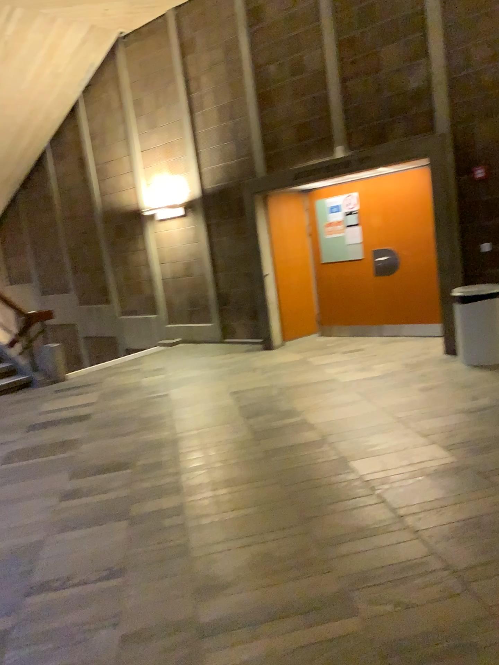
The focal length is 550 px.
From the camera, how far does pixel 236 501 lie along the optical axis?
316 cm

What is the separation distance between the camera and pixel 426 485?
3.06m

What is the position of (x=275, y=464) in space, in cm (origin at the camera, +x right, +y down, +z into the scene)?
(18, 91, 360)

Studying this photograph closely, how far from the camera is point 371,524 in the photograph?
2727 mm

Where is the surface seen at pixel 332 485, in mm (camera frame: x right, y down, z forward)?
(489, 932, 3203)

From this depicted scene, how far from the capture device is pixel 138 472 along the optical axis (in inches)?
148

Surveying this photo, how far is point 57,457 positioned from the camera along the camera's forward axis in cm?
425

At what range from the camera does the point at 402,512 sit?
2.81 m

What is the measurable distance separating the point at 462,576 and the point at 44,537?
213 centimetres

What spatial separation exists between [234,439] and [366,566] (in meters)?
1.89

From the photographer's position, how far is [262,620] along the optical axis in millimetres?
2133

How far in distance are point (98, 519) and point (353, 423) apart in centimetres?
199

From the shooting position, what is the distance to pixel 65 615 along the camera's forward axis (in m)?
2.31

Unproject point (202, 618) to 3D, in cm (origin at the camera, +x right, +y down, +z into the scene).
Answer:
(-18, 117, 219)

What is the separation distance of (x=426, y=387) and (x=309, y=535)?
2563 mm

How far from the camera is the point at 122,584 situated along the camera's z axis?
2.49m
